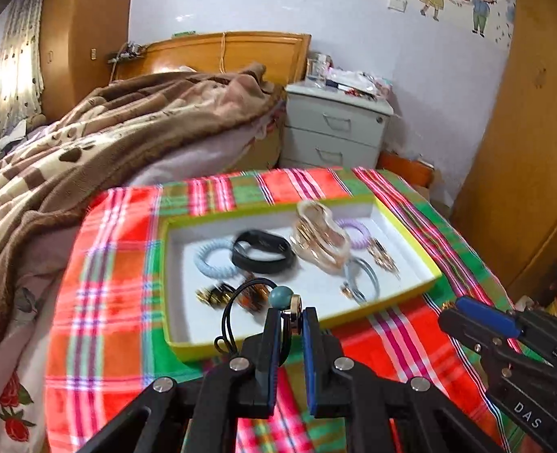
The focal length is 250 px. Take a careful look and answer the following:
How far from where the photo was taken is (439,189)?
1.26 m

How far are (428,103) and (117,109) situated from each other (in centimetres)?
150.0

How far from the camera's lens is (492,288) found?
0.849 ft

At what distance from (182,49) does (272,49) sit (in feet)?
2.01

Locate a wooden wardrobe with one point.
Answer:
(536, 134)

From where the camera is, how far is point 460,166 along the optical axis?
3.734 ft

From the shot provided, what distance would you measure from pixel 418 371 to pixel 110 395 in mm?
277

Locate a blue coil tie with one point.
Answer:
[212,260]

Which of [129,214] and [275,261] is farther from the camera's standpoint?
[129,214]

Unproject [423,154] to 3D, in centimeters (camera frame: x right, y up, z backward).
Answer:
(79.9, 42.1, -118.5)

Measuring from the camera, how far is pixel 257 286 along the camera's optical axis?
0.701 feet

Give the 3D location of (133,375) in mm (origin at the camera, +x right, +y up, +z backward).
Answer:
(-124, -119, -154)

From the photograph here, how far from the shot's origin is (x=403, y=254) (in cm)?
29.1

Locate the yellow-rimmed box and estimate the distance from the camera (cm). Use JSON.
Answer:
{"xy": [411, 290], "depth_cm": 22.0}

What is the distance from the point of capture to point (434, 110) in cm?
105.0

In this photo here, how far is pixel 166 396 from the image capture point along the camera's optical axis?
5.8 centimetres

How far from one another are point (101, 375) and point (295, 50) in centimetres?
138.7

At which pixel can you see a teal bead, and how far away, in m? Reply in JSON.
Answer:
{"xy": [280, 296], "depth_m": 0.123}

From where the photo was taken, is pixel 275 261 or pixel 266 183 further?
pixel 266 183

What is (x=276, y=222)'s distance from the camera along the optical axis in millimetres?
305

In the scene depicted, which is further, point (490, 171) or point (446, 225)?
point (490, 171)
